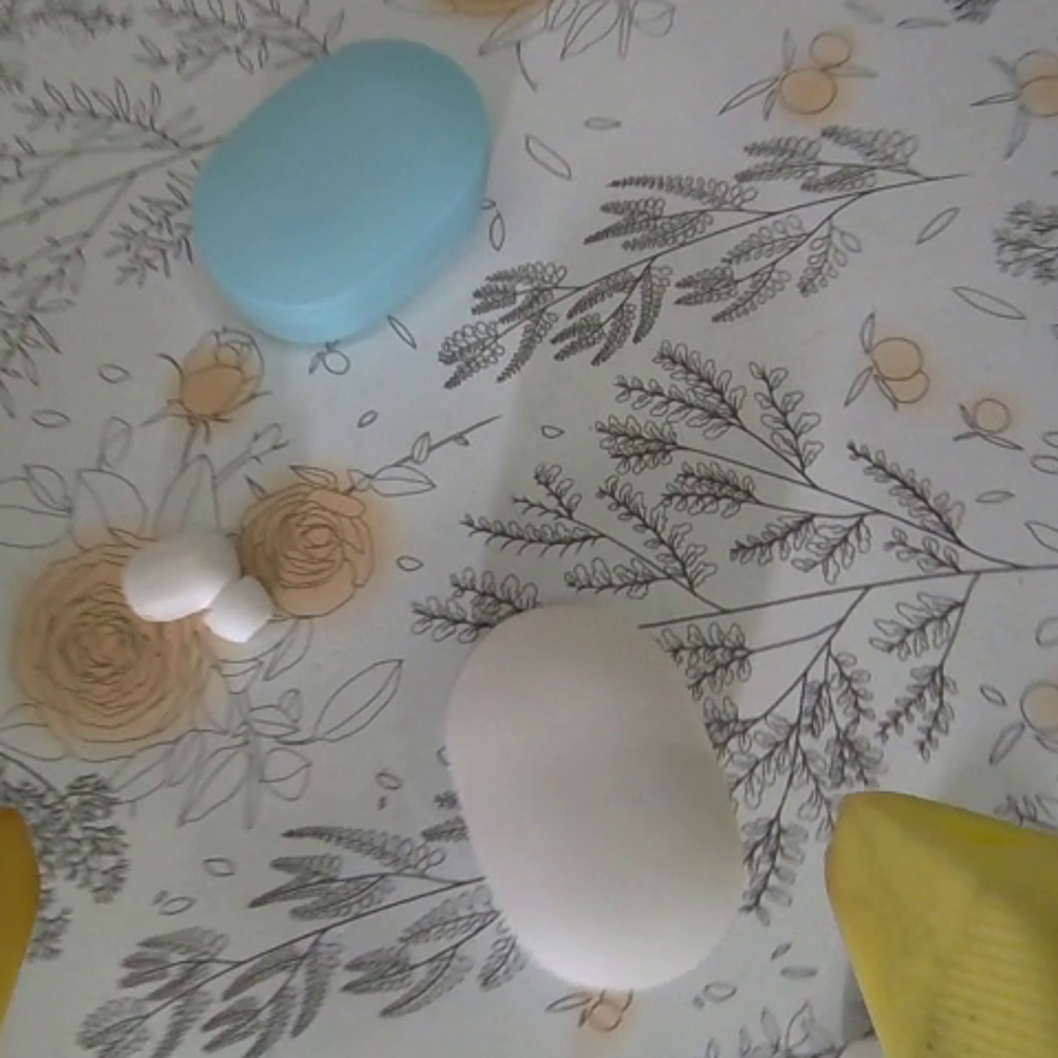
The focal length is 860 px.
What's the grasp width for the matte case at pixel x=589, y=794 in cm?
4.2
Which one's further back, the earbuds at pixel x=203, y=585 or the matte case at pixel x=589, y=794?
earbuds
Looking at this picture, how long is the matte case at pixel x=589, y=794 in cm?
6.0
Please work out how wide the blue case at pixel x=340, y=188 is. (Unit: cm)
5.9
Kindly provide the distance between the earbuds at pixel x=203, y=585 and the blue case at pixel x=340, y=188. (Unit: cm)
7.4
